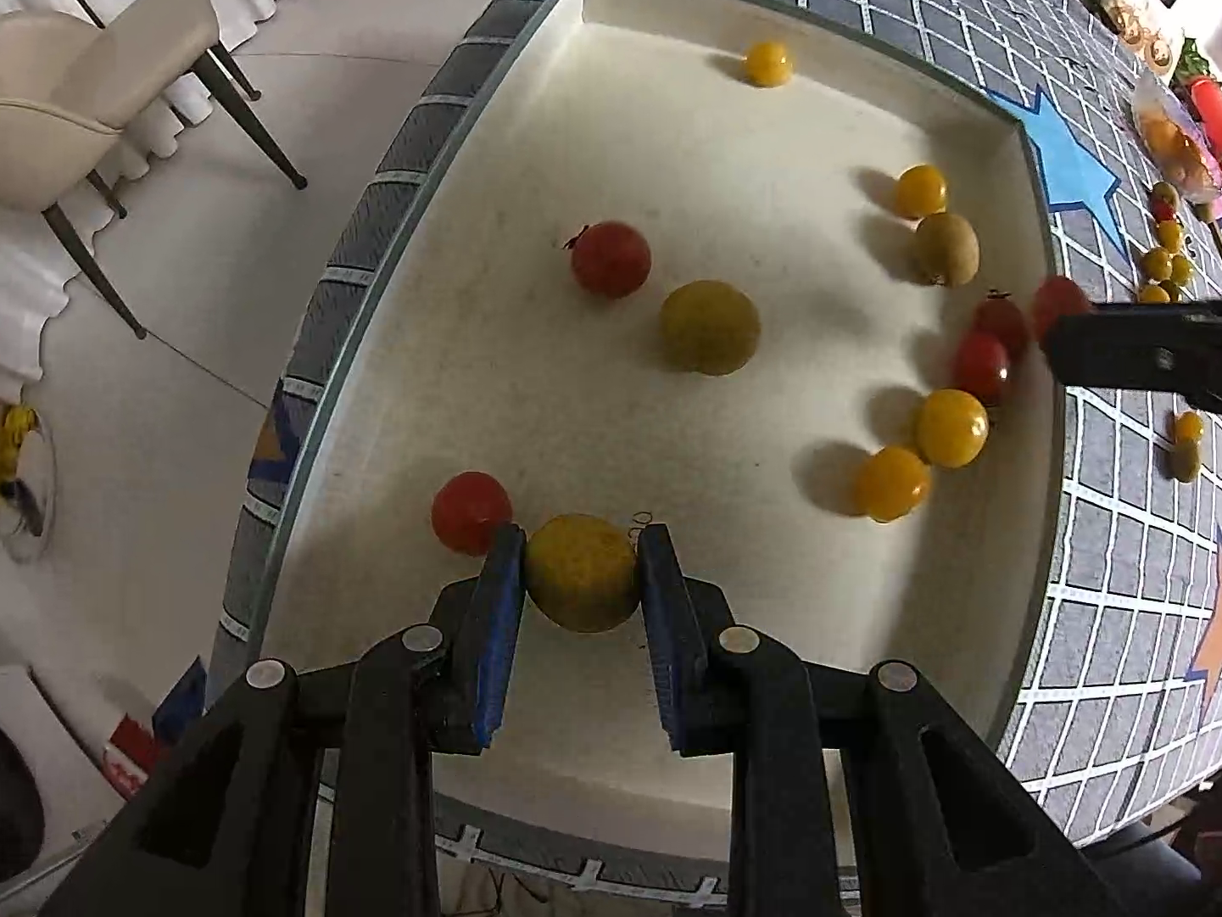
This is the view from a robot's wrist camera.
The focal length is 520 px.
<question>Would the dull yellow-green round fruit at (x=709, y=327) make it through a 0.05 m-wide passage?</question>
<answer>yes</answer>
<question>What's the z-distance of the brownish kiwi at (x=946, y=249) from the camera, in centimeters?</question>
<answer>It's 13.6 cm away.</answer>
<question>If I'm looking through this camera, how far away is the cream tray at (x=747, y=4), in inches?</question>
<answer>6.1 in or so.</answer>
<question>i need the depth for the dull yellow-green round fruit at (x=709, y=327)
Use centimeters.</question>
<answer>Maybe 12.7 cm.</answer>
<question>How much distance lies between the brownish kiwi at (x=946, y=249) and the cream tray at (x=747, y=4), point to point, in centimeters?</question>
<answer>The distance is about 12.3 cm.</answer>
